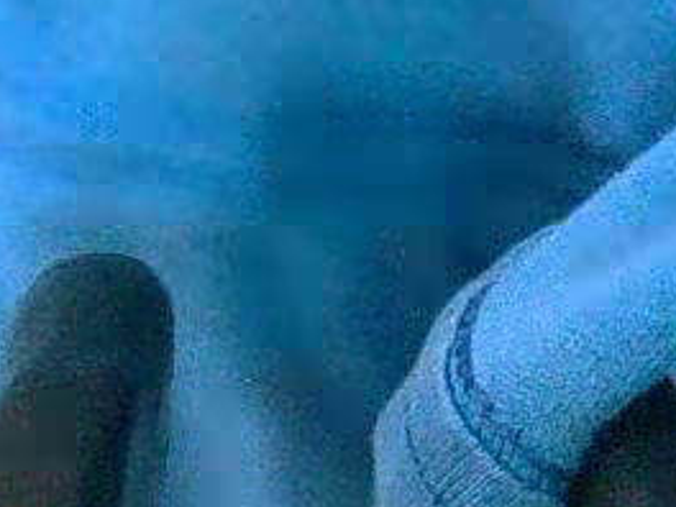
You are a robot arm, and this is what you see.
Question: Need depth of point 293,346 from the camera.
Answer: 11.2 centimeters

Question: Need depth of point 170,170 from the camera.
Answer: 10.6 centimeters

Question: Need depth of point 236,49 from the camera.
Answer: 9.8 centimeters

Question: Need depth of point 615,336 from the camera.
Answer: 6.9 centimeters

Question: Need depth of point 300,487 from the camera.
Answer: 11.6 centimeters

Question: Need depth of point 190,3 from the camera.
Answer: 9.6 centimeters

